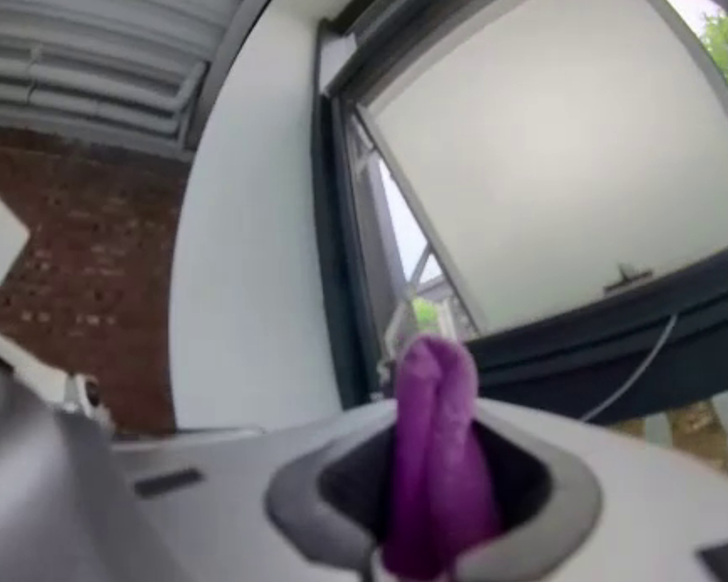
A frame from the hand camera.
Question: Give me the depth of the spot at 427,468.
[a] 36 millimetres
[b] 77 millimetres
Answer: b

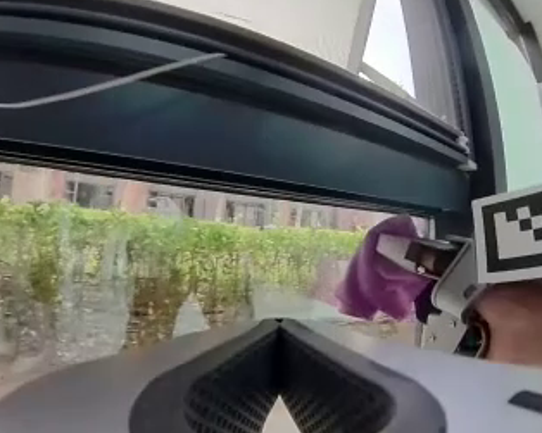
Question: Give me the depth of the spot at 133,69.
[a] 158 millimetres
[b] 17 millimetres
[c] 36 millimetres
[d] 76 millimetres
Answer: a

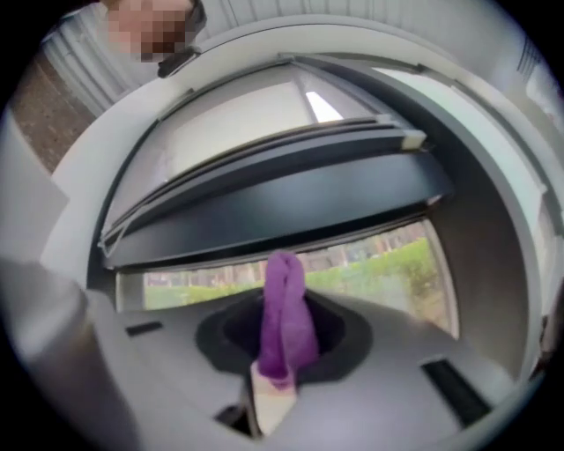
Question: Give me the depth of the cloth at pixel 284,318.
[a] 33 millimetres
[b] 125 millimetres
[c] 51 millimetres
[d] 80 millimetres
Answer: d

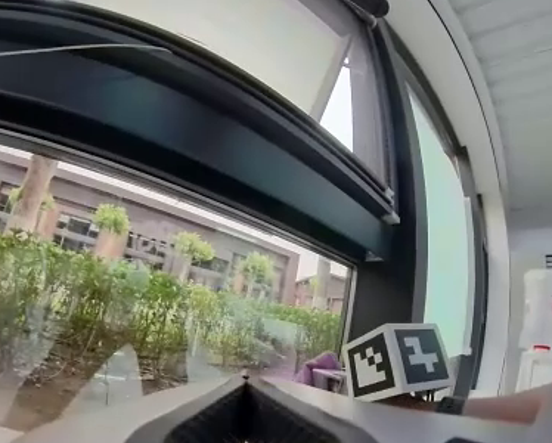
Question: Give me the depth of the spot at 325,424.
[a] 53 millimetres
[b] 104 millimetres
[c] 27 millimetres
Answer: a

